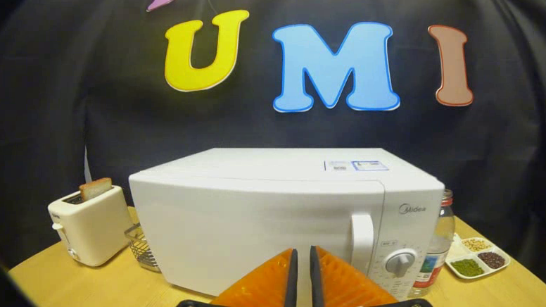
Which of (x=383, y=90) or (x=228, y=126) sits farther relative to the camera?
(x=228, y=126)

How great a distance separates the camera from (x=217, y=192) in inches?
9.06

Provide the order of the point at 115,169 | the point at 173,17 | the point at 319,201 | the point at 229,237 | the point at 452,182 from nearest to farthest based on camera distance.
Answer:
1. the point at 319,201
2. the point at 229,237
3. the point at 452,182
4. the point at 173,17
5. the point at 115,169

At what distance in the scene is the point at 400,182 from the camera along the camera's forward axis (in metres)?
0.201

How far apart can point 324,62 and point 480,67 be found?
0.506 meters

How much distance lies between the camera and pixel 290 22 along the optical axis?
55.7 centimetres

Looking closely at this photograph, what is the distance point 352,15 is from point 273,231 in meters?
0.650

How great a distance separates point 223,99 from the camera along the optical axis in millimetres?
628

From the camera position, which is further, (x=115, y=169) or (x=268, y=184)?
(x=115, y=169)

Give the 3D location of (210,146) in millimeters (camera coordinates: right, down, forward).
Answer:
(-185, -23, 657)

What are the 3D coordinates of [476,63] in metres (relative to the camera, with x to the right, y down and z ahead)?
(0.601, -0.327, 0.439)

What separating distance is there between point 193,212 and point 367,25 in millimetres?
643

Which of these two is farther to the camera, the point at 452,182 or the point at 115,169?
the point at 115,169

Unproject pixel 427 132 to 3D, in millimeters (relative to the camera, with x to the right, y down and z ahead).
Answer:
(410, -68, 516)

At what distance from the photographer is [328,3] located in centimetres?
52.2

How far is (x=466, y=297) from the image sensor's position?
0.619 feet

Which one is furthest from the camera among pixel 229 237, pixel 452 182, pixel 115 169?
pixel 115 169

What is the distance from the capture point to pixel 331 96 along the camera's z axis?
1.818 feet

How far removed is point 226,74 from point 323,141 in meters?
0.347

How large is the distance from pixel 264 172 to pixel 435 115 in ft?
1.718

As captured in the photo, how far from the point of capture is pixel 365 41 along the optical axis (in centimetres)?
51.0

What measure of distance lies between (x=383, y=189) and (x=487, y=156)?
60.4cm

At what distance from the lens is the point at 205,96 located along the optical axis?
638 millimetres
